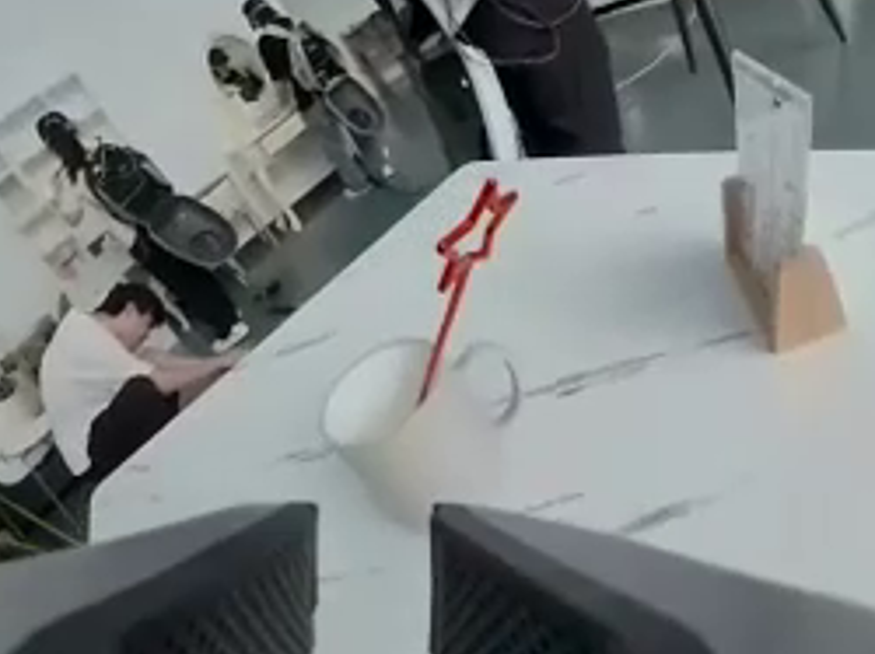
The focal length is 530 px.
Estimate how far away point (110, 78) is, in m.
3.407
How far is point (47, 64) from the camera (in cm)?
318.7
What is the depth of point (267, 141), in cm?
385.8
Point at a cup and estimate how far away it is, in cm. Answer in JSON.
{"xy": [432, 452], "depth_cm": 27.6}
